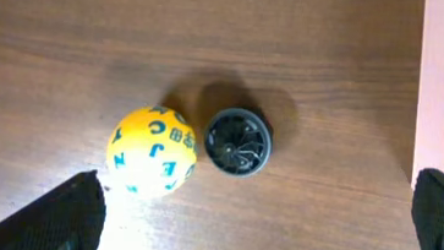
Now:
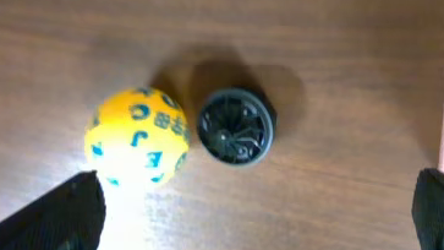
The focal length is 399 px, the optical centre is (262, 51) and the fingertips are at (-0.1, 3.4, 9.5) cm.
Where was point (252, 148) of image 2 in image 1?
[253, 160]
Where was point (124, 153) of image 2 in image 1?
[143, 163]
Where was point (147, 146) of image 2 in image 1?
[163, 157]
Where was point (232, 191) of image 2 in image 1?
[232, 199]
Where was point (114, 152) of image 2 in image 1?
[134, 162]
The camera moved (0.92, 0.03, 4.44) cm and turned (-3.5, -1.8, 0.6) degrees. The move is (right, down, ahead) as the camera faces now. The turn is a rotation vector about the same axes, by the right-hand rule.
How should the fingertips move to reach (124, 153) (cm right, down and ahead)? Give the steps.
Same point in image 1: (143, 163)
Lens distortion: small
With the camera's turn undone = (143, 163) rotated by (3.5, 1.8, -0.6) degrees = (159, 137)
Shift in x = 159 − 124 = 35 px
Pixels from centre = 159 − 262 = -103 px
Depth = (focal length × move right − pixels from centre × move ahead) / shift = (399 × 0.92 − (-103) × 4.44) / 35 = (367.08 − (-457.32)) / 35 = 824.4 / 35 = 23.6 cm
Right of the camera = (x − centre x) × depth / focal length = (124 − 262) × 23.6 / 399 = -8.2 cm
Down from the camera = (y − centre y) × depth / focal length = (153 − 51) × 23.6 / 399 = 6.0 cm
Offset = (right, down, depth) − fingertips = (-8.2, 6.0, 23.6) − (-0.1, 3.4, 9.5) = (-8.1, 2.6, 14.1) cm
If I closed now, would that point be between the fingertips? no
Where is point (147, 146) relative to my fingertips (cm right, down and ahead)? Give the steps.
Same point in image 1: (163, 157)
Lens distortion: small
With the camera's turn undone = (163, 157) rotated by (3.5, 1.8, -0.6) degrees = (178, 132)
Shift in x = 178 − 147 = 31 px
Pixels from centre = 178 − 262 = -84 px
Depth = (focal length × move right − pixels from centre × move ahead) / shift = (399 × 0.92 − (-84) × 4.44) / 31 = (367.08 − (-372.96)) / 31 = 740.04 / 31 = 23.9 cm
Right of the camera = (x − centre x) × depth / focal length = (147 − 262) × 23.9 / 399 = -6.9 cm
Down from the camera = (y − centre y) × depth / focal length = (146 − 51) × 23.9 / 399 = 5.7 cm
Offset = (right, down, depth) − fingertips = (-6.9, 5.7, 23.9) − (-0.1, 3.4, 9.5) = (-6.8, 2.3, 14.4) cm
If I closed now, would that point be between the fingertips? no
